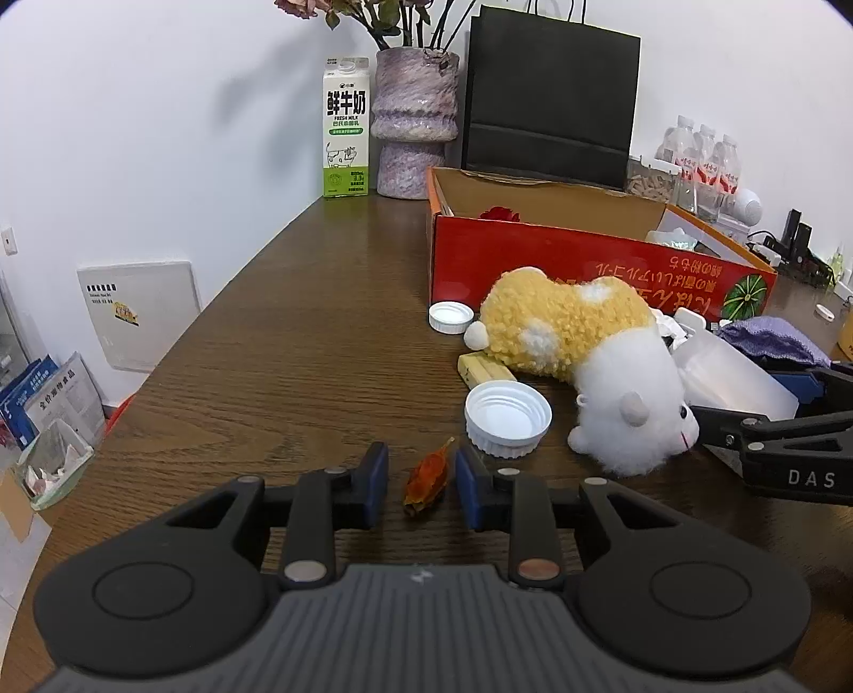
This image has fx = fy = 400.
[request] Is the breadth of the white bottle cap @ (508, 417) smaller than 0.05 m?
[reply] Yes
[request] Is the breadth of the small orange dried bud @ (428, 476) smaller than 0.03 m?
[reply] Yes
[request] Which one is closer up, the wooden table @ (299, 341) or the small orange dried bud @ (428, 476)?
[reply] The small orange dried bud
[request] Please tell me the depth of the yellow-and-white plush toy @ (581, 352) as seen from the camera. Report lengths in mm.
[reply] About 195 mm
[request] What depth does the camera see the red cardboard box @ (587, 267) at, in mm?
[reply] About 262 mm
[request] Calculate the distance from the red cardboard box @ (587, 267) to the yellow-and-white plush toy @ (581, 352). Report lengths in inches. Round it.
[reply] About 4 in
